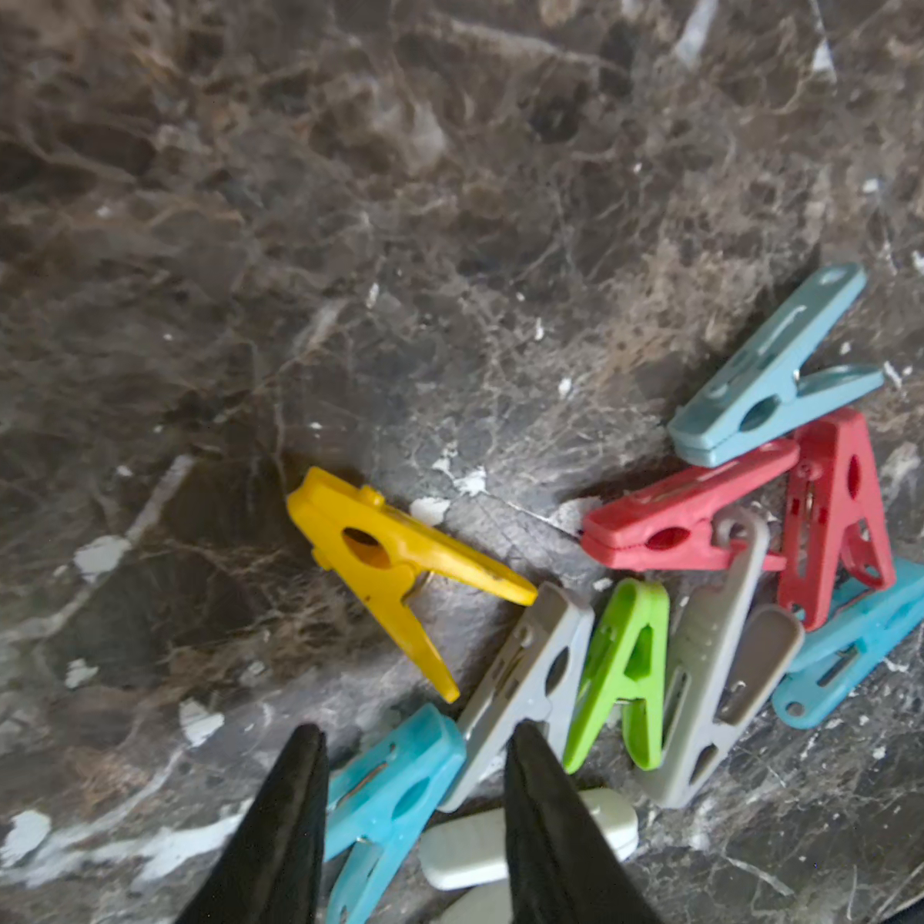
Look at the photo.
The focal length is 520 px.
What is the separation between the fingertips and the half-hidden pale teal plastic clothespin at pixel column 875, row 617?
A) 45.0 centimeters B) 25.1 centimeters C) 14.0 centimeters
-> C)
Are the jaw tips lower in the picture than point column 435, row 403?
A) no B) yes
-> B)
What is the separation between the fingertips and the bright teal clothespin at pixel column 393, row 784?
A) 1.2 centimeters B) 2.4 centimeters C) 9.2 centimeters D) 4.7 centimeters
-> B)
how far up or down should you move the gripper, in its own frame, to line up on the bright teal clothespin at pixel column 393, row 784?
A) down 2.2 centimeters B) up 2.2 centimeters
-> A)
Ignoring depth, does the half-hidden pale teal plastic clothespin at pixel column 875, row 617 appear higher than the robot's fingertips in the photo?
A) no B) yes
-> B)
